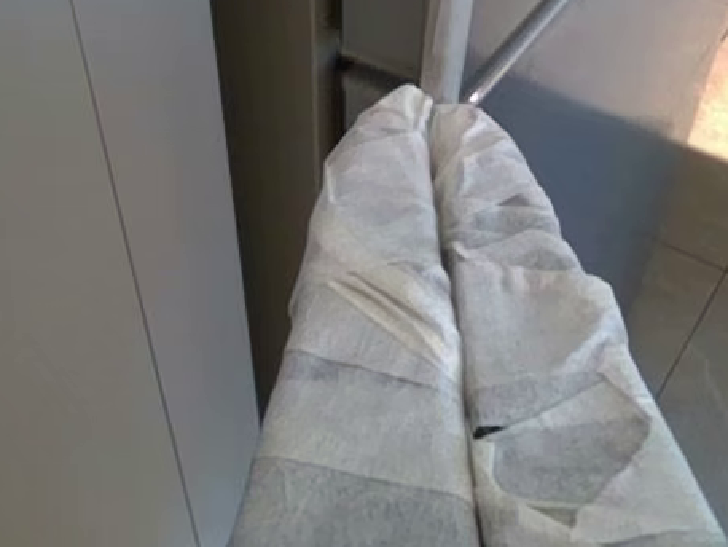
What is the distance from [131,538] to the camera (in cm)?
52.4

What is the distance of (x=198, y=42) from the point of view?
0.39m

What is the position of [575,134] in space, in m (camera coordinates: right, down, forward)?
(0.124, -0.083, 0.616)

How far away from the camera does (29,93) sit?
324 mm

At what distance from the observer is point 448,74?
39.8 cm

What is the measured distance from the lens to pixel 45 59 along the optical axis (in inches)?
12.67

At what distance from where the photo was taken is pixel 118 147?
375 mm

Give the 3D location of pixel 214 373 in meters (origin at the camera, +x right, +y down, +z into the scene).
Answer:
(-0.077, 0.050, 0.529)

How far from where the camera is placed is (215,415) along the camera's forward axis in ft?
1.80

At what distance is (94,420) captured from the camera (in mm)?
447

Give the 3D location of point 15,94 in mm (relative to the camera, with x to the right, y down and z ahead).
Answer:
(-110, -56, 318)

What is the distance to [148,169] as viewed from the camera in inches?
15.61
